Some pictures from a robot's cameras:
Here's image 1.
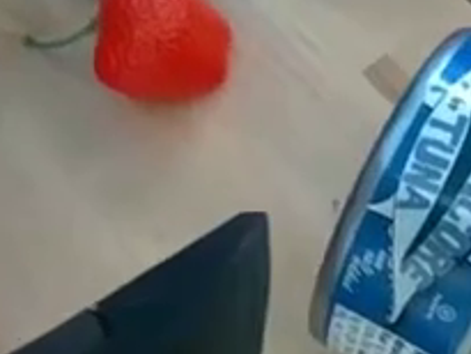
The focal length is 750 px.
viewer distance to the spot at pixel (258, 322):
4.0in
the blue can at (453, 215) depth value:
5.3in
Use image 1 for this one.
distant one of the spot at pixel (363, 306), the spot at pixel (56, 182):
the spot at pixel (56, 182)
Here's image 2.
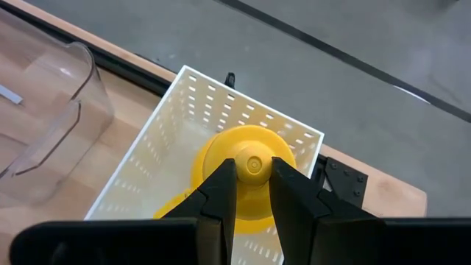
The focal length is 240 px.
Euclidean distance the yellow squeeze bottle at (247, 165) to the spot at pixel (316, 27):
71.3in
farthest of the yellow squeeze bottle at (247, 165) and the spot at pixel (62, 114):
the spot at pixel (62, 114)
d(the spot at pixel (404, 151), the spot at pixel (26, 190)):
68.0in
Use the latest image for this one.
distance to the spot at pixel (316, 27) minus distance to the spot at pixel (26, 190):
54.9in
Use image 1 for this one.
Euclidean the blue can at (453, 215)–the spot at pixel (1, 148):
6.3in
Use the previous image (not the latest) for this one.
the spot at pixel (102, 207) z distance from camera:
9.4in
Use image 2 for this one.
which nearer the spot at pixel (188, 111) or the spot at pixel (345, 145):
the spot at pixel (188, 111)
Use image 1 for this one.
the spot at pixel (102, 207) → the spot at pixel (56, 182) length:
0.7in
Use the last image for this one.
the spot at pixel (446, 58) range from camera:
70.8in
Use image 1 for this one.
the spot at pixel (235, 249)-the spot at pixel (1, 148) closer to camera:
the spot at pixel (235, 249)
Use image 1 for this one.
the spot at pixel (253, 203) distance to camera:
9.0in
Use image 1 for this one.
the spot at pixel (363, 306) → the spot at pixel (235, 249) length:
2.5in
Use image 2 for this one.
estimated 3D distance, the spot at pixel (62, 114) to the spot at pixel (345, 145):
55.7in
